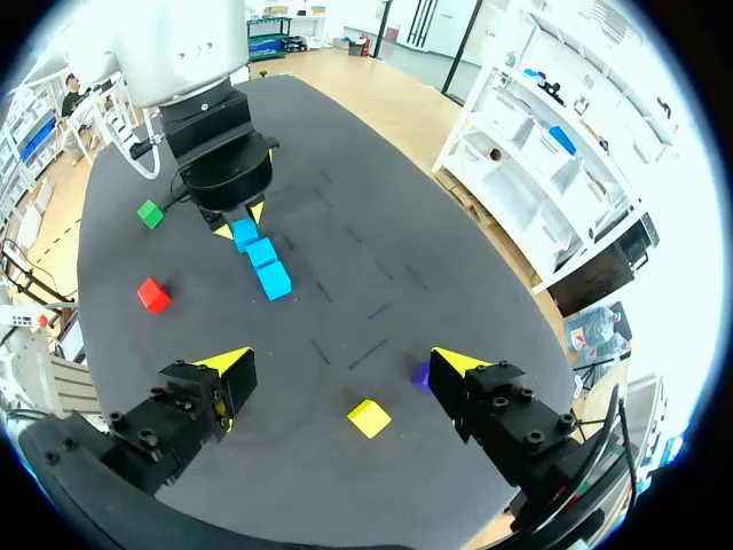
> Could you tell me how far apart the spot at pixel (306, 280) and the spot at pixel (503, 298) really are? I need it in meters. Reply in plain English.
My estimate is 0.302 m.
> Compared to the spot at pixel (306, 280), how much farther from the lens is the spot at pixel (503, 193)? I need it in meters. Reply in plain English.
1.060 m behind.
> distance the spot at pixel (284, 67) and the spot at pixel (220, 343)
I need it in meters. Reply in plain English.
They're about 3.515 m apart.
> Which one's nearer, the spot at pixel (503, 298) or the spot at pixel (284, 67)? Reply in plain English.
The spot at pixel (503, 298).
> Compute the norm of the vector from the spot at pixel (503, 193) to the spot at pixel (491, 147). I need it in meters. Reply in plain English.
That's roughly 0.331 m.
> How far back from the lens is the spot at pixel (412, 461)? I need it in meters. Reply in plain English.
Somewhere near 0.211 m.
